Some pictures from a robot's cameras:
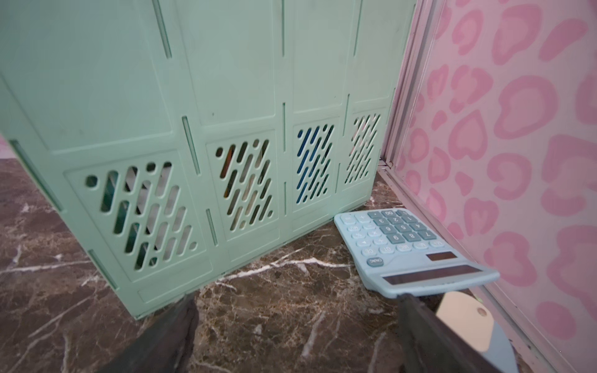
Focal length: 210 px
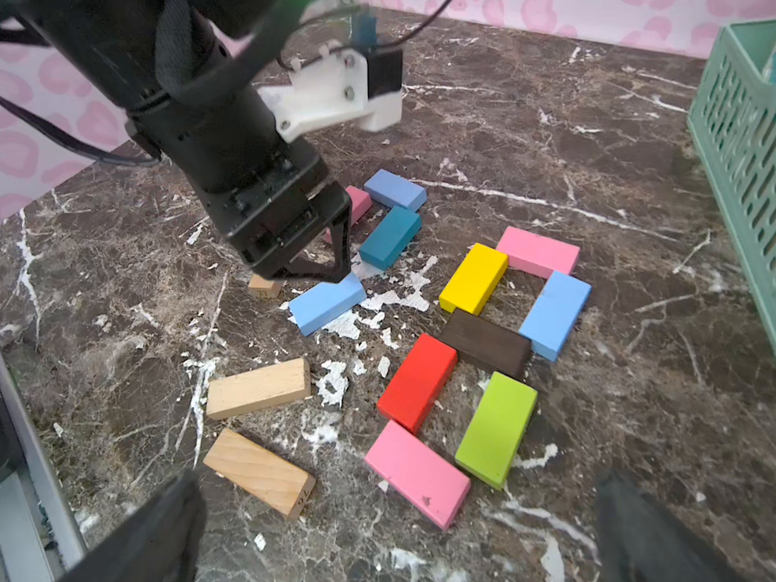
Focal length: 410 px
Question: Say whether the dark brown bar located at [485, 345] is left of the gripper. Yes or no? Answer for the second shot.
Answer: No.

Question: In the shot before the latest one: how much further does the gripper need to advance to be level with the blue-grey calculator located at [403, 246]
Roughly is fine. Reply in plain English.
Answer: 13 centimeters ahead.

